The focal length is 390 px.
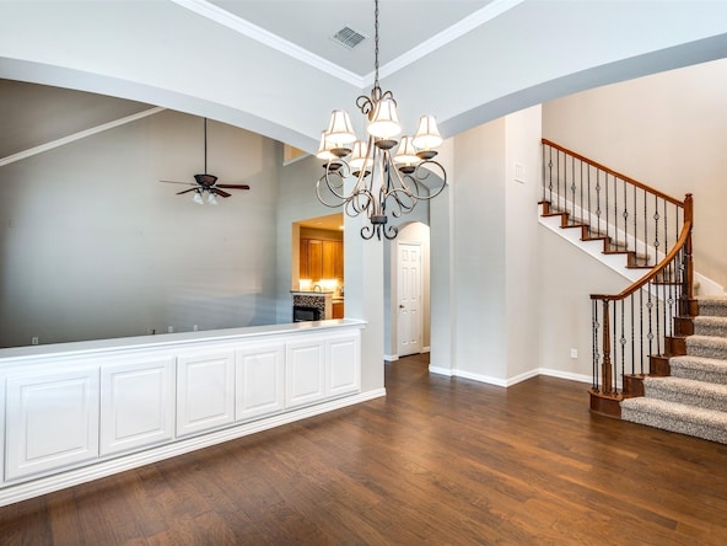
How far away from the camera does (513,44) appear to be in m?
3.08

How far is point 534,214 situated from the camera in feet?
18.6

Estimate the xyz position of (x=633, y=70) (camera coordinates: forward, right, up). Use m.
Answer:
(2.72, 1.89, 1.42)

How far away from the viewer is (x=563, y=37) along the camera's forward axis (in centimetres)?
282

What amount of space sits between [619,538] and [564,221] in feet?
14.1

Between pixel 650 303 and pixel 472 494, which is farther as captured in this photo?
pixel 650 303

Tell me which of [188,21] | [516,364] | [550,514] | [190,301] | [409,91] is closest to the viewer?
[550,514]

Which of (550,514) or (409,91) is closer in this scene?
(550,514)

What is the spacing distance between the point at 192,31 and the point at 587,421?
500 centimetres

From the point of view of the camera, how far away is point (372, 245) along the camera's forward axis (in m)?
4.51

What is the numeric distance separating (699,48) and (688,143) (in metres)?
3.92

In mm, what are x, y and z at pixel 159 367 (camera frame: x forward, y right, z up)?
(2976, -1583, -726)

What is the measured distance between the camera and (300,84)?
3.84 m

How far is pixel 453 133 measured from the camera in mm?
3869

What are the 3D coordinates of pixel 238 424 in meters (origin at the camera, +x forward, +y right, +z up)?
(3.41, -1.10, -1.34)

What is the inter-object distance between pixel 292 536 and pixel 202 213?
731 cm

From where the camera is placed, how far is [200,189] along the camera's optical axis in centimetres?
719

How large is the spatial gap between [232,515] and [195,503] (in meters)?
0.30

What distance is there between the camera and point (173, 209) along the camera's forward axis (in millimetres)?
7836

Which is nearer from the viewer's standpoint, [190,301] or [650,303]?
[650,303]

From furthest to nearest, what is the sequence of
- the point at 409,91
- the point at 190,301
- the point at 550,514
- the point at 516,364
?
the point at 190,301 > the point at 516,364 > the point at 409,91 > the point at 550,514

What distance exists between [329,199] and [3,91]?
212 inches

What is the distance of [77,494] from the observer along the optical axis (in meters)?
2.51
